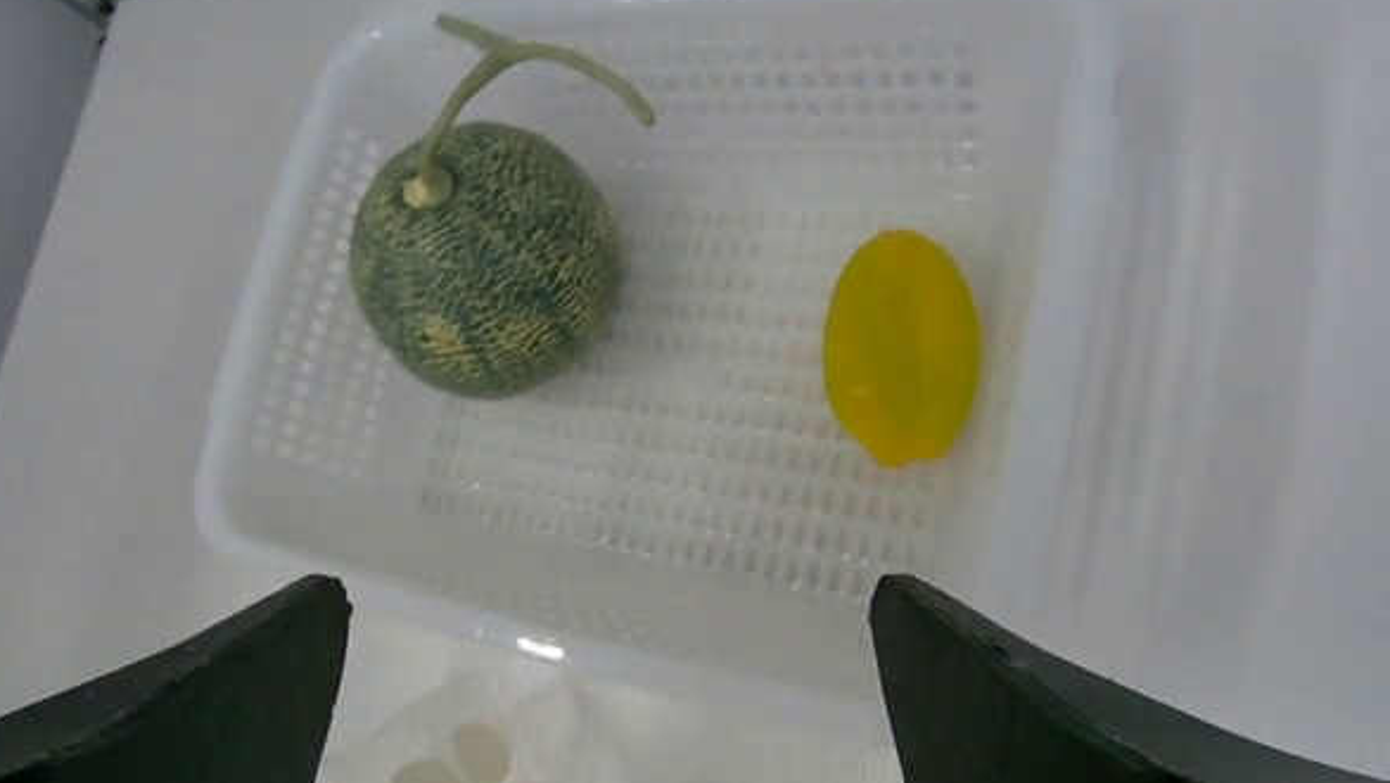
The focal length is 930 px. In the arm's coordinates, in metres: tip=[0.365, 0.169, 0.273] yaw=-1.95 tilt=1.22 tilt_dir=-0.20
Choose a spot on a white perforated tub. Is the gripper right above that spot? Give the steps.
White perforated tub: pixel (655, 497)
Going straight down, the gripper lands at: (832, 672)
Gap right in the picture ≈ -0.097 m
Gap up in the picture ≈ 0.089 m
Picture right, in the arm's axes = (cos(yaw), sin(yaw)) = (cos(-1.95), sin(-1.95)) = (-0.370, -0.929)
Picture up, in the arm's axes = (-sin(yaw), cos(yaw)) = (0.929, -0.370)
Move = gap right × picture right + gap up × picture up = -0.097 × (-0.370, -0.929) + 0.089 × (0.929, -0.370) = (0.119, 0.057) m
Goal = tip + move = (0.365, 0.169) + (0.119, 0.057) = (0.484, 0.226) m
Distance to move = √(0.119² + 0.057²) = 0.132 m
Lined up (within 0.02 m)? 0.132 ≥ 0.02, so no
